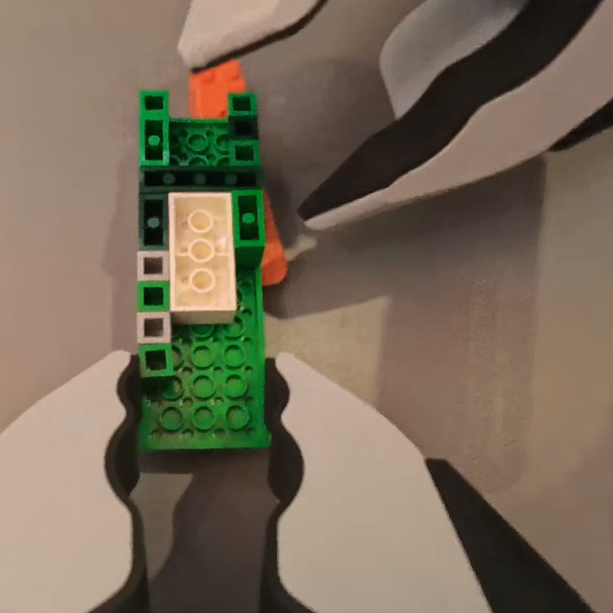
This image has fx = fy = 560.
The white brick at pixel [201, 258] is how far from the camera?
(a) 14 centimeters
(b) 20 centimeters
(c) 27 centimeters
a
Need the farther of point [298, 82] and point [610, 65] from the camera.
(a) point [610, 65]
(b) point [298, 82]
b
Judge whether point [122, 165] lies more than 40 centimeters away from the camera.
(a) No
(b) Yes
a
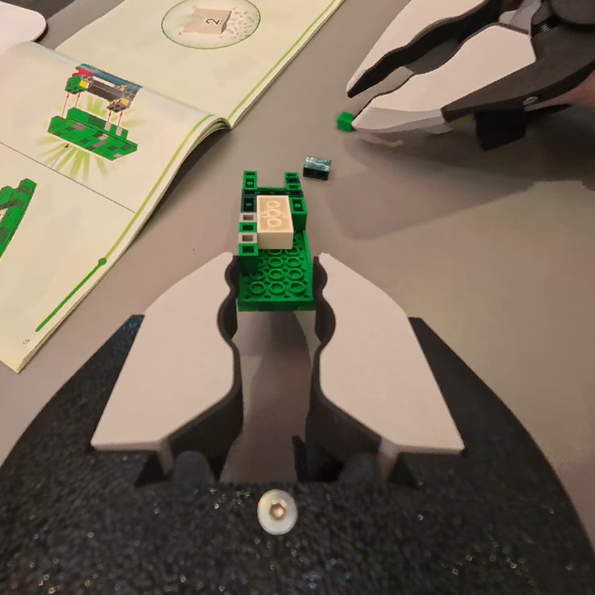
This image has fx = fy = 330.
The small dark brick at pixel [317, 168] is how far from the camera?
(a) 10 centimeters
(b) 40 centimeters
(c) 20 centimeters
(d) 5 centimeters
c
Need the farther of point [226, 233] and the green Lego assembly at pixel [274, 283] from the camera.
(a) point [226, 233]
(b) the green Lego assembly at pixel [274, 283]
a
Judge whether the open instruction booklet at pixel [135, 125] lies more than 40 centimeters away from the camera.
(a) No
(b) Yes
a
